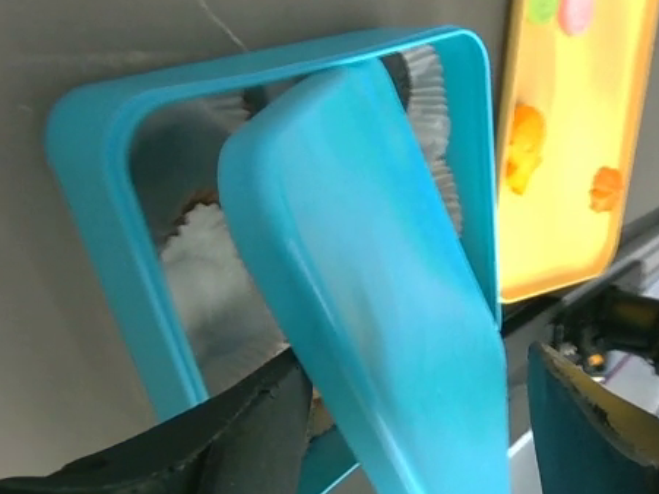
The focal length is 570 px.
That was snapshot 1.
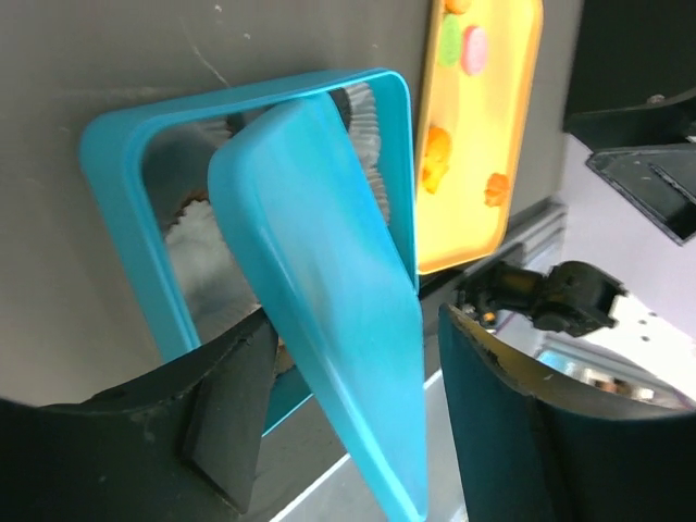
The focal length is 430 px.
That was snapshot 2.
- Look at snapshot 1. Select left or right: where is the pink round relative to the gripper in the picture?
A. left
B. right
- B
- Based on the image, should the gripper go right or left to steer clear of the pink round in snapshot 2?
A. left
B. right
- A
